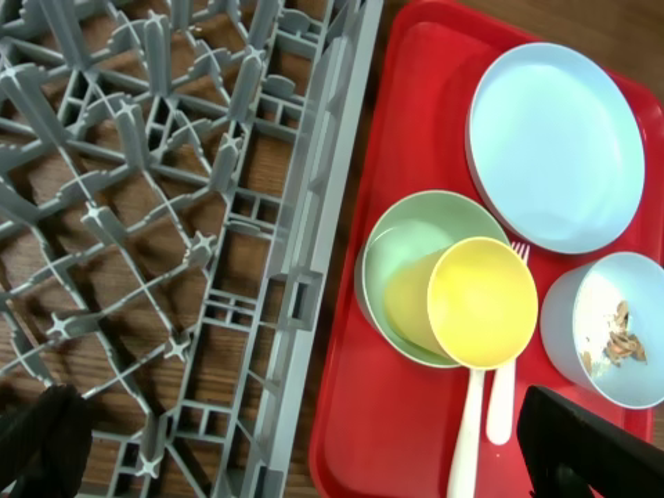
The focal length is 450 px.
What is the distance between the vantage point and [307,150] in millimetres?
286

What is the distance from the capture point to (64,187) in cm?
25.3

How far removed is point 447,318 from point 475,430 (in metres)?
0.09

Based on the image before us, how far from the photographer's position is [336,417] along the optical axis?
1.049 feet

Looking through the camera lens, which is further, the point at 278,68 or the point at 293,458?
the point at 278,68

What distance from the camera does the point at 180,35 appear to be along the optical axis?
12.22 inches

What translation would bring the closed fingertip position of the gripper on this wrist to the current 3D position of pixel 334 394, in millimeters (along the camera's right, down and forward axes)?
(8, 70, 226)

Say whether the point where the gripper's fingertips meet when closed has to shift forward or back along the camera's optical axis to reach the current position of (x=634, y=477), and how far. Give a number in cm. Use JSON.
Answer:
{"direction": "back", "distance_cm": 3.0}

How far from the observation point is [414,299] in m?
0.27

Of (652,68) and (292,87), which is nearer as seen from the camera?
(292,87)

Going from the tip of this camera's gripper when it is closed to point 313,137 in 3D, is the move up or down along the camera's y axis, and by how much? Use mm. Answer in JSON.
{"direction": "up", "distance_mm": 104}

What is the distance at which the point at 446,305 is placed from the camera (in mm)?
335

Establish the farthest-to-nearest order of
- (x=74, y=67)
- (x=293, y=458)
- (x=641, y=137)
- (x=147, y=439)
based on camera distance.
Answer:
(x=641, y=137) → (x=293, y=458) → (x=74, y=67) → (x=147, y=439)

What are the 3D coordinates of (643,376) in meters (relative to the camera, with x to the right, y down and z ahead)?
(0.257, 0.106, 0.382)

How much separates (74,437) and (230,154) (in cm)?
16.5

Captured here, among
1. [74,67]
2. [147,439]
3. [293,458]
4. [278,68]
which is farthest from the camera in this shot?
[278,68]

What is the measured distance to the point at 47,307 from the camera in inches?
10.42

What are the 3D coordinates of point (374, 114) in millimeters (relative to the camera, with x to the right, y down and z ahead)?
(32, -105, 351)

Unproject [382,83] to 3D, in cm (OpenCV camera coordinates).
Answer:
(4.0, -13.1, 35.8)

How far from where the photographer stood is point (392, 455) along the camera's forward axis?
0.33 meters

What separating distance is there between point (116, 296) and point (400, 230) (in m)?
0.20

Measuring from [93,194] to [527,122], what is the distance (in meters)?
0.36

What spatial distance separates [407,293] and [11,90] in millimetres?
241

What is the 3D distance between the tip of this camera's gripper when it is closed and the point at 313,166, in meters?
0.19

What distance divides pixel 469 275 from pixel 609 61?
306 mm

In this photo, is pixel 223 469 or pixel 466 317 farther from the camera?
pixel 466 317

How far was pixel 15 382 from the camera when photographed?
25.4 centimetres
